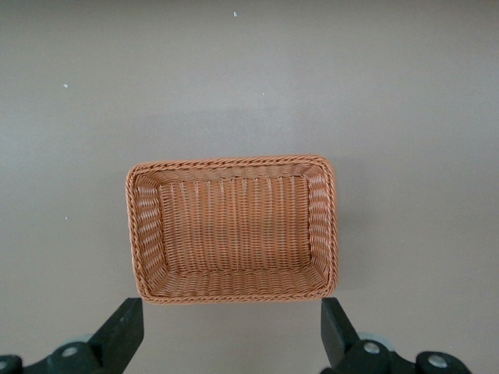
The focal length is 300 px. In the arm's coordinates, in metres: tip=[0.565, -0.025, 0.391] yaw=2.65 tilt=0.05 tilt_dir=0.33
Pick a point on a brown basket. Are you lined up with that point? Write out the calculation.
Brown basket: at (226, 229)
Going straight down, the gripper lands at: (253, 197)
Offset right in the image ≈ -0.051 m
Offset up in the image ≈ -0.058 m
Image right, in the arm's axes = (cos(yaw), sin(yaw)) = (cos(2.65), sin(2.65)) = (-0.882, 0.472)
Image up, in the arm's axes = (-sin(yaw), cos(yaw)) = (-0.472, -0.882)
Move = offset right × image right + offset up × image up = -0.051 × (-0.882, 0.472) + (-0.058) × (-0.472, -0.882) = (0.072, 0.027) m
Target = tip + move = (0.565, -0.025) + (0.072, 0.027) = (0.637, 0.002) m
Distance to move = √(0.072² + 0.027²) = 0.077 m
Lined up (within 0.02 m)? 0.077 ≥ 0.02, so no
